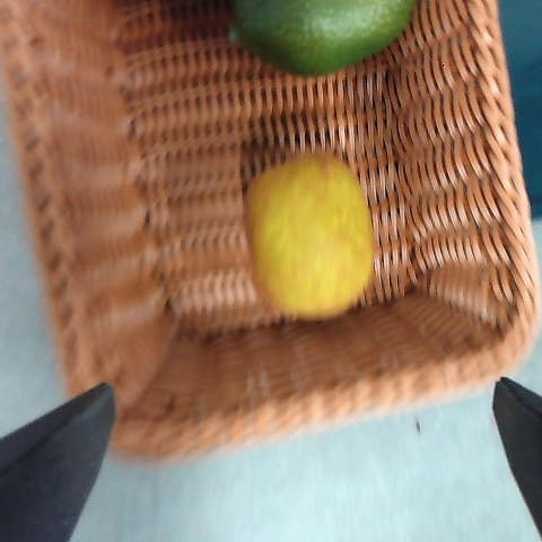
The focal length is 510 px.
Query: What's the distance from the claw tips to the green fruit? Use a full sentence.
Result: The gap from the gripper tips to the green fruit is around 16cm.
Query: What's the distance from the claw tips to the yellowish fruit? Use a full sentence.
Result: The gap from the gripper tips to the yellowish fruit is around 10cm.
